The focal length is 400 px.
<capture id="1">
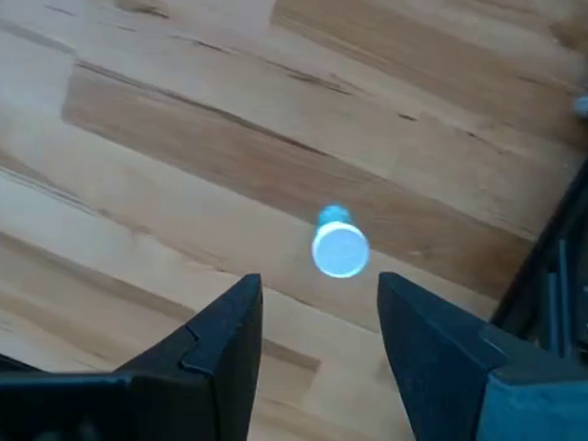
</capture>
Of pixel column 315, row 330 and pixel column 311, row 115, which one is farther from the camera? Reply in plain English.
Pixel column 315, row 330 lies farther out.
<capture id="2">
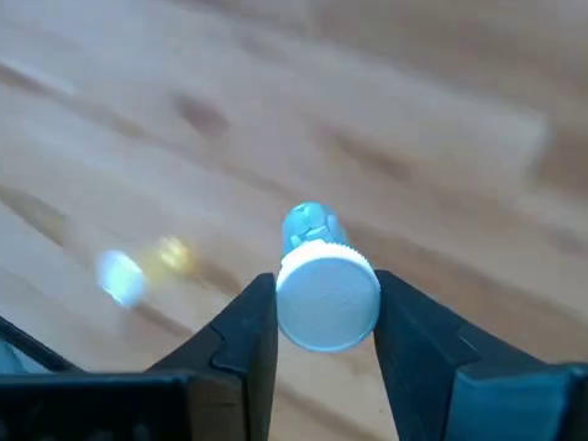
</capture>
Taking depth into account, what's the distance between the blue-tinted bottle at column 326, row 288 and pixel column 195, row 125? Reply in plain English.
21.4 cm or so.
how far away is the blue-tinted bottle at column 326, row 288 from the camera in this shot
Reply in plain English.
Maybe 9.5 cm.
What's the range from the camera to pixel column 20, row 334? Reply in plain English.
Maybe 37.3 cm.
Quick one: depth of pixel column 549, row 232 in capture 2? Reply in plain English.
I'd estimate 22.0 cm.
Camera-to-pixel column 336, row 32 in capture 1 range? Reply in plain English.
The depth is 22.9 cm.
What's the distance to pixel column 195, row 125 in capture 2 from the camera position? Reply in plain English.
The camera is 27.7 cm from pixel column 195, row 125 in capture 2.
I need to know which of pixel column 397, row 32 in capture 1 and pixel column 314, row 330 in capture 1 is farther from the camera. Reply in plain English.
Pixel column 314, row 330 in capture 1 lies farther out.
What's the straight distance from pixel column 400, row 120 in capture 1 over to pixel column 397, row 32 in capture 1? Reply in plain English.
Somewhere around 4.9 cm.
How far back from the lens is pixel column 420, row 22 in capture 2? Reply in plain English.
Roughly 22.2 cm from the viewpoint.
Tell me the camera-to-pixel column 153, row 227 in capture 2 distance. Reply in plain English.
Depth: 30.3 cm.
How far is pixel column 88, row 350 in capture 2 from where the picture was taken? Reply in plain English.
The camera is 34.8 cm from pixel column 88, row 350 in capture 2.
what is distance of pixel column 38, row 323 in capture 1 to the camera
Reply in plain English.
That's 28.5 cm.
